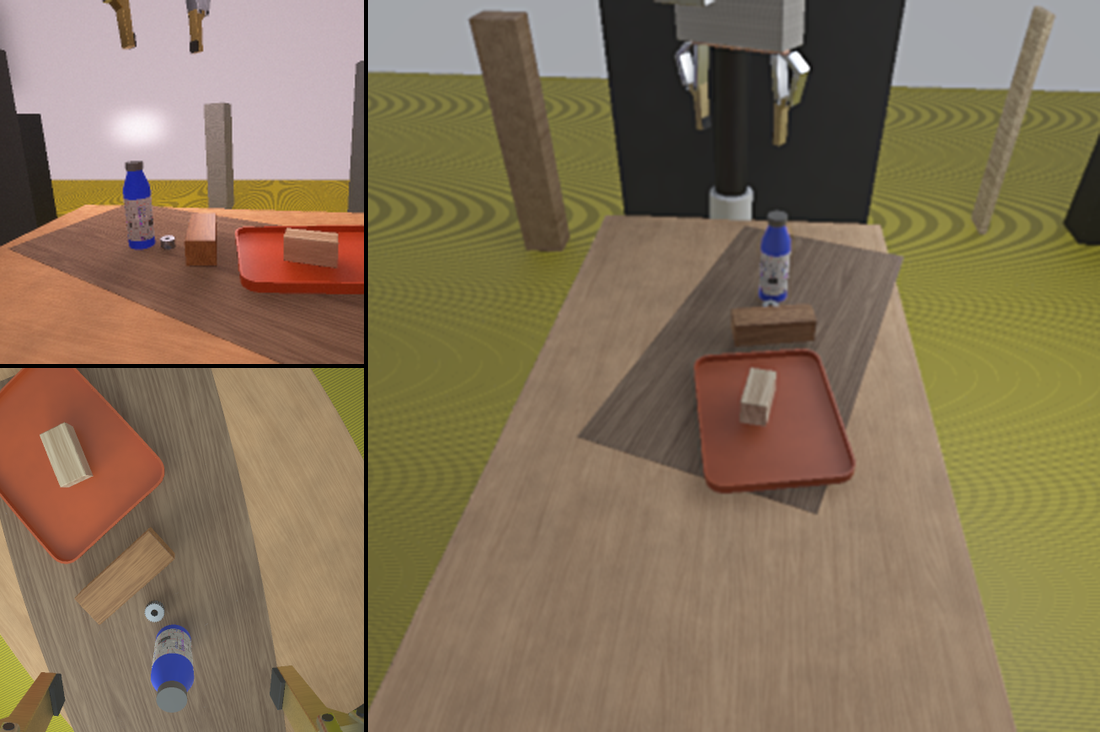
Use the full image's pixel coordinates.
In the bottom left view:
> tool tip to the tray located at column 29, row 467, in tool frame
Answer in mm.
174 mm to the left, 124 mm up and 304 mm forward, relative to the hand.
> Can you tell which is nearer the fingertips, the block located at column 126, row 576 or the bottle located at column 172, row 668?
The bottle is nearest.
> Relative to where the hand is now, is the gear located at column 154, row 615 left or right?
That's left.
